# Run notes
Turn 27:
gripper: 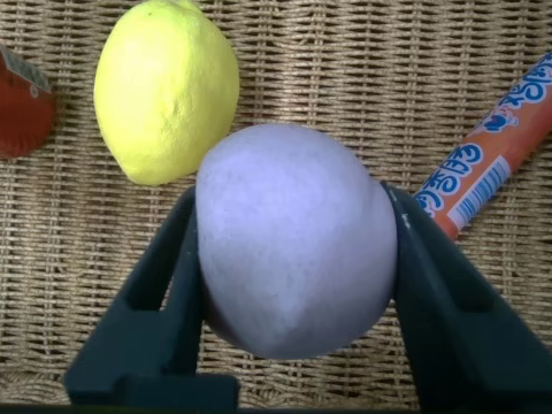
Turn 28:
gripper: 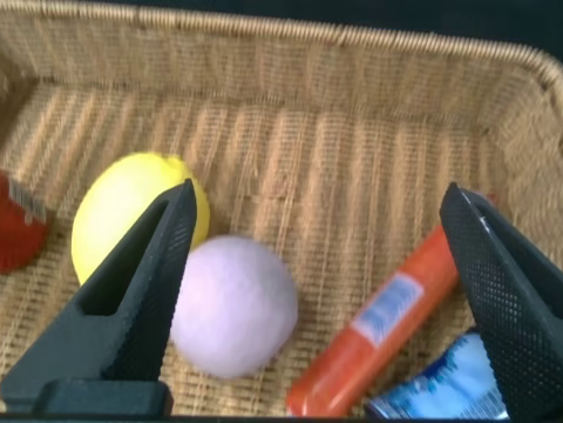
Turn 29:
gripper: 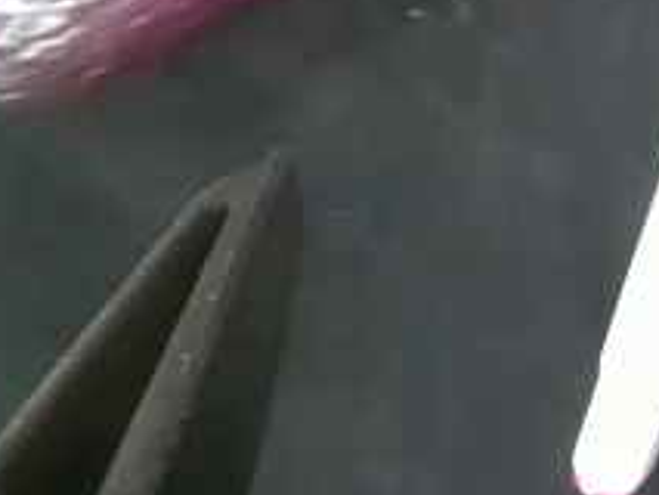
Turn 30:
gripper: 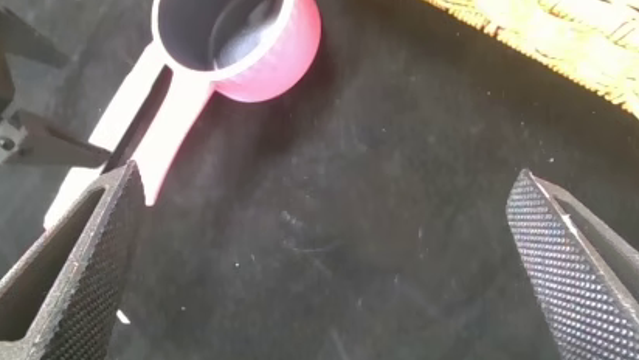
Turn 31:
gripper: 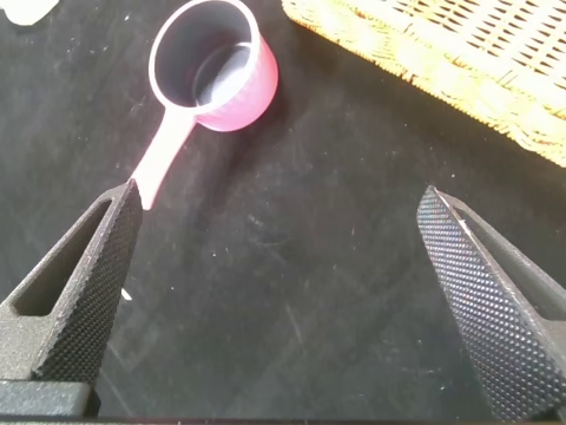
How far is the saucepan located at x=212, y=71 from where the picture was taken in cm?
32.5 cm
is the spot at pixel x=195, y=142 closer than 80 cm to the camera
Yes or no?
yes
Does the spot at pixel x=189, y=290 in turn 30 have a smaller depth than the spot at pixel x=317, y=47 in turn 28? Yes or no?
no
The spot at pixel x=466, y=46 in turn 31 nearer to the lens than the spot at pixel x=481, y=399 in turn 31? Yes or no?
yes
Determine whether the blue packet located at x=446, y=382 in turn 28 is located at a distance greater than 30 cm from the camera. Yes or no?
no
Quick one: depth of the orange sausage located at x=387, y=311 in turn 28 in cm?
19.4 cm
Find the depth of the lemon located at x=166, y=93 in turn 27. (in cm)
15.6 cm
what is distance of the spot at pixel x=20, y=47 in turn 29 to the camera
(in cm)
18.3 cm
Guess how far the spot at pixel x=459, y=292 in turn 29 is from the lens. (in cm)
19.3 cm
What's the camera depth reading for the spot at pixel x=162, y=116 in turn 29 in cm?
22.5 cm
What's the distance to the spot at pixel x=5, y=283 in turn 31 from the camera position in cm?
37.2 cm
